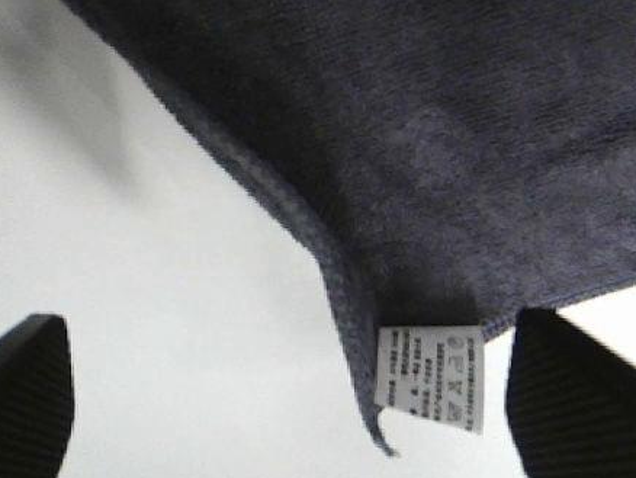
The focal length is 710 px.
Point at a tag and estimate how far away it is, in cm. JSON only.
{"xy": [430, 378], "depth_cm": 17.4}
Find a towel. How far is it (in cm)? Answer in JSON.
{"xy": [481, 76], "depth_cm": 15.3}
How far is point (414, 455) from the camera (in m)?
0.219
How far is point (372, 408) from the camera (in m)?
0.182
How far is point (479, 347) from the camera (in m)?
0.176
